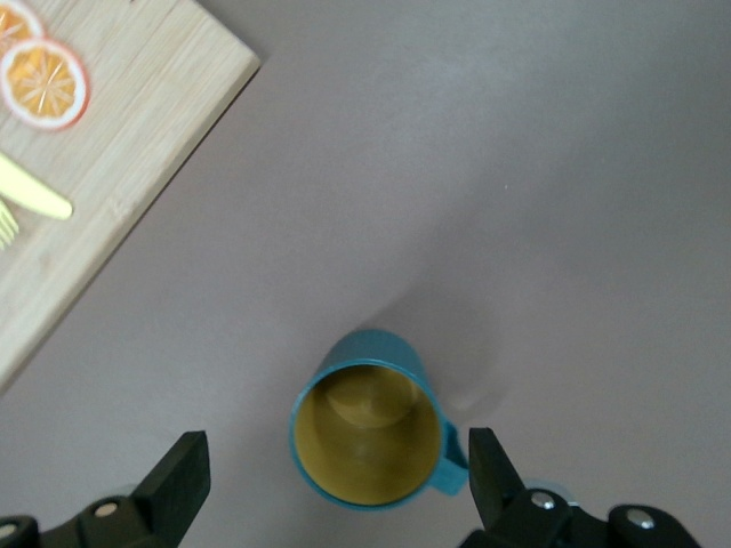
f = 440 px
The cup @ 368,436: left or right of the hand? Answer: Right
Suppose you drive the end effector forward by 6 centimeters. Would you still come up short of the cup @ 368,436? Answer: Yes
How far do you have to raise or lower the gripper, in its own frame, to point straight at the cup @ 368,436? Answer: Down by 7.1 centimeters
